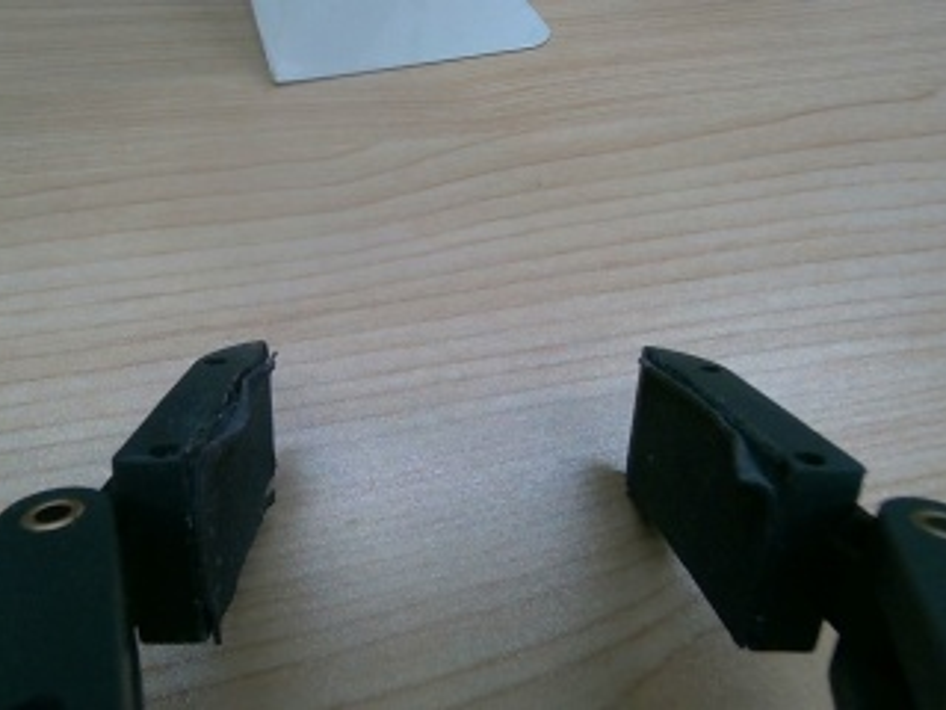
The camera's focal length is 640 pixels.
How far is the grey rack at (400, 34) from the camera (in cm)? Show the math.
True span ≈ 8.2 cm
Edge pixels: (261, 41), (542, 41)
Apparent span = 542 − 261 = 281 px
Depth = focal length × true span / apparent span = 640 × 8.2 / 281 = 18.7 cm
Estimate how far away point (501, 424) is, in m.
0.11
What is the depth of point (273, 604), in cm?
9.6
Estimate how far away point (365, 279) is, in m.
0.13
